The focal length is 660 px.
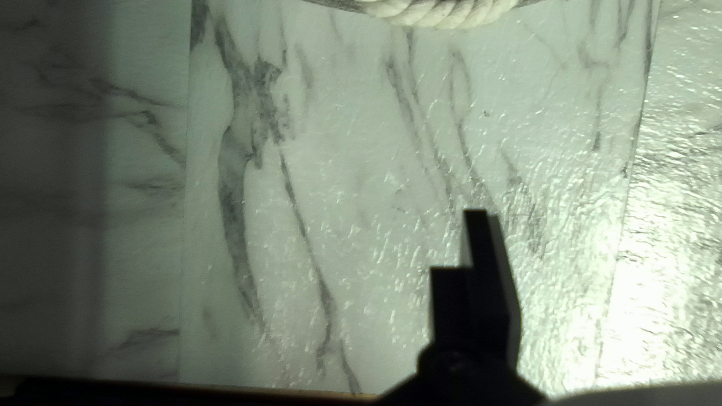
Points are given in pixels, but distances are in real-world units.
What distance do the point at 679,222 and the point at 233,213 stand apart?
321mm

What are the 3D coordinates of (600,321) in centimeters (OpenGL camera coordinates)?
(17.9, -8.9, -47.8)

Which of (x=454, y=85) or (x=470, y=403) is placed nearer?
(x=470, y=403)

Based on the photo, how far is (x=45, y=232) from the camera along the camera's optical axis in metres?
0.456

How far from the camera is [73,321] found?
46.6cm

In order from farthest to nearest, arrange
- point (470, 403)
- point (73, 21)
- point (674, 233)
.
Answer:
point (674, 233) → point (73, 21) → point (470, 403)

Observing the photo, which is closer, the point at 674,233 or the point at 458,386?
the point at 458,386

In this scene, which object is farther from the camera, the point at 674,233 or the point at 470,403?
the point at 674,233

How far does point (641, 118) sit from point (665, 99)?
2.1 centimetres

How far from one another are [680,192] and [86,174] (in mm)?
414

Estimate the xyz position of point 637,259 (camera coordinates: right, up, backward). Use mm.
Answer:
(204, -42, -472)

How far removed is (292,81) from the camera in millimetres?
446

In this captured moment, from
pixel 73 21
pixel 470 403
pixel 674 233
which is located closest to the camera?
pixel 470 403

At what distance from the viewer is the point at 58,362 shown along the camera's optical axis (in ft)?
1.542

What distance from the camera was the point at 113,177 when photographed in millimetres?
451

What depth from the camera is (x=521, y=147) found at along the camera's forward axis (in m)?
0.457

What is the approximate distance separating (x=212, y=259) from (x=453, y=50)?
218 millimetres

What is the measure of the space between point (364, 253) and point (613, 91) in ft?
0.680

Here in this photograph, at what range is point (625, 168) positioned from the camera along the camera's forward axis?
0.461 m

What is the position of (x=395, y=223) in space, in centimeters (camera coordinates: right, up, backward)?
(2.4, -1.5, -46.2)

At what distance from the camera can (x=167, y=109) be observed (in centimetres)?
44.6

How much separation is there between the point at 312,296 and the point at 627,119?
0.255 meters

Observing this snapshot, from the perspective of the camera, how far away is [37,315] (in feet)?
1.523
